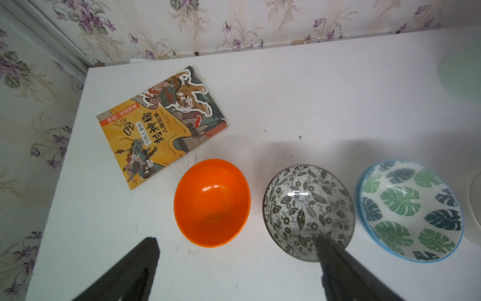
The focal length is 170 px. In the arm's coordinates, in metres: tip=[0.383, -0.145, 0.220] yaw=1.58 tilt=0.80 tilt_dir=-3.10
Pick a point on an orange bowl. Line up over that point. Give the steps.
Orange bowl: at (212, 202)
Going straight down, the gripper lands at: (242, 224)
Error right in the picture: about -0.051 m
Error up in the picture: about 0.029 m
Picture right, in the arm's axes = (cos(yaw), sin(yaw)) = (cos(1.58), sin(1.58)) = (-0.009, 1.000)
Picture up, in the arm's axes = (-sin(yaw), cos(yaw)) = (-1.000, -0.009)
Move = error right * picture right + error up * picture up = -0.051 * (-0.009, 1.000) + 0.029 * (-1.000, -0.009) = (-0.029, -0.051) m
Goal = tip + move = (0.383, -0.145) + (-0.029, -0.051) = (0.354, -0.196) m
Distance to move = sqrt((-0.029)^2 + (-0.051)^2) = 0.059 m
Lined up before moving (within 0.02 m)? 0.059 >= 0.02, so no
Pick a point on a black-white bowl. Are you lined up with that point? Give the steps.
Black-white bowl: at (308, 211)
Going straight down, the gripper lands at: (242, 224)
Error right in the picture: about 0.105 m
Error up in the picture: about 0.014 m
Picture right, in the arm's axes = (cos(yaw), sin(yaw)) = (cos(1.58), sin(1.58)) = (-0.009, 1.000)
Picture up, in the arm's axes = (-sin(yaw), cos(yaw)) = (-1.000, -0.009)
Move = error right * picture right + error up * picture up = 0.105 * (-0.009, 1.000) + 0.014 * (-1.000, -0.009) = (-0.015, 0.105) m
Goal = tip + move = (0.383, -0.145) + (-0.015, 0.105) = (0.368, -0.040) m
Distance to move = sqrt((-0.015)^2 + 0.105^2) = 0.106 m
Lined up (within 0.02 m)? 0.106 >= 0.02, so no
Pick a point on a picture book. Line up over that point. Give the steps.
Picture book: at (161, 125)
Going straight down, the gripper lands at: (242, 224)
Error right in the picture: about -0.171 m
Error up in the picture: about 0.181 m
Picture right, in the arm's axes = (cos(yaw), sin(yaw)) = (cos(1.58), sin(1.58)) = (-0.009, 1.000)
Picture up, in the arm's axes = (-sin(yaw), cos(yaw)) = (-1.000, -0.009)
Move = error right * picture right + error up * picture up = -0.171 * (-0.009, 1.000) + 0.181 * (-1.000, -0.009) = (-0.179, -0.173) m
Goal = tip + move = (0.383, -0.145) + (-0.179, -0.173) = (0.204, -0.318) m
Distance to move = sqrt((-0.179)^2 + (-0.173)^2) = 0.249 m
Lined up before moving (within 0.02 m)? 0.249 >= 0.02, so no
